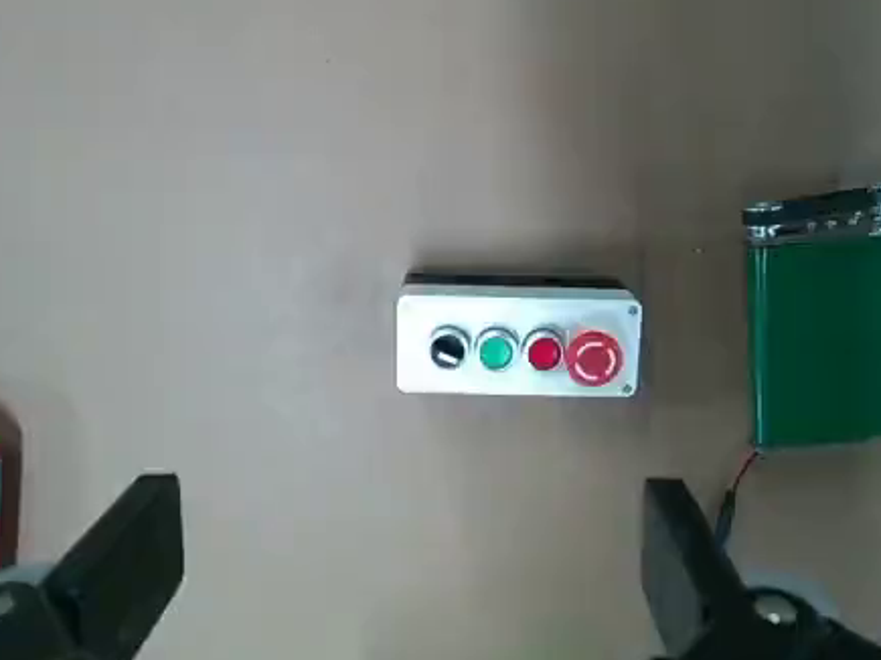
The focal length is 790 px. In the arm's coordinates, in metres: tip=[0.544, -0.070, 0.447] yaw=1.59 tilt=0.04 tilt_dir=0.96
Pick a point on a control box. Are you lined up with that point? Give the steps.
Control box: pixel (517, 341)
Going straight down, the gripper lands at: (437, 213)
Gap right in the image ≈ 0.054 m
Gap up in the image ≈ -0.080 m
Image right, in the arm's axes = (cos(yaw), sin(yaw)) = (cos(1.59), sin(1.59)) = (-0.019, 1.000)
Image up, in the arm's axes = (-sin(yaw), cos(yaw)) = (-1.000, -0.019)
Move = gap right × image right + gap up × image up = 0.054 × (-0.019, 1.000) + (-0.080) × (-1.000, -0.019) = (0.079, 0.056) m
Goal = tip + move = (0.544, -0.070) + (0.079, 0.056) = (0.623, -0.014) m
Length of the move = √(0.079² + 0.056²) = 0.097 m
Lined up (within 0.02 m)? 0.097 ≥ 0.02, so no
